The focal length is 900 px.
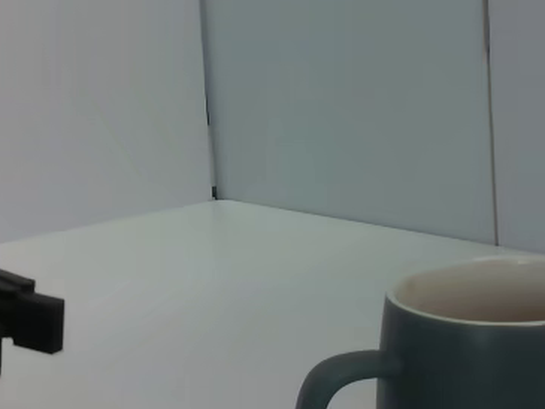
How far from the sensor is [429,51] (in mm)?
725

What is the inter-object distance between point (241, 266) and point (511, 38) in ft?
0.888

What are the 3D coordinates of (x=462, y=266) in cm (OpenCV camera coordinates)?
(6.9, 2.2, 32.8)

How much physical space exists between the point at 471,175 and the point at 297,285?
0.174 m

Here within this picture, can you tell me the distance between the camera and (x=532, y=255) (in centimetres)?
67.5

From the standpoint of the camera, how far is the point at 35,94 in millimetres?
860

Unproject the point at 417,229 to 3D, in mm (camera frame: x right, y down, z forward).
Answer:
(124, 21, 772)

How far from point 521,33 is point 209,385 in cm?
35.3

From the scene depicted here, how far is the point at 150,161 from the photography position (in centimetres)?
95.1

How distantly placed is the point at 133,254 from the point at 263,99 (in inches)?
8.94

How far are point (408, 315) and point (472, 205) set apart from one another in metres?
0.448

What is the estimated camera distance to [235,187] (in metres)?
0.980

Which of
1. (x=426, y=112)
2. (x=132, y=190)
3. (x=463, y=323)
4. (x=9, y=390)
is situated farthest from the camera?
(x=132, y=190)

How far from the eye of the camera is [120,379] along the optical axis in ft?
1.614

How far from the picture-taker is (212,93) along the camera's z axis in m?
0.985

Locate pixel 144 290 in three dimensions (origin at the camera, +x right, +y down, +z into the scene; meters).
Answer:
(-0.094, 0.063, 0.668)

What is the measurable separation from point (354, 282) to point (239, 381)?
18.8 centimetres

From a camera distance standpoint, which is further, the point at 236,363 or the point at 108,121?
the point at 108,121

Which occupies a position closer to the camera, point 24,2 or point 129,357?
point 129,357

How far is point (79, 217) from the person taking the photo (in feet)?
2.974

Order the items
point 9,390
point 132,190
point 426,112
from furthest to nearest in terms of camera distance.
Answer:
1. point 132,190
2. point 426,112
3. point 9,390

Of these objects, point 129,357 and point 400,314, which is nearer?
point 400,314

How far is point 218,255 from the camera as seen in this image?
75.7 centimetres
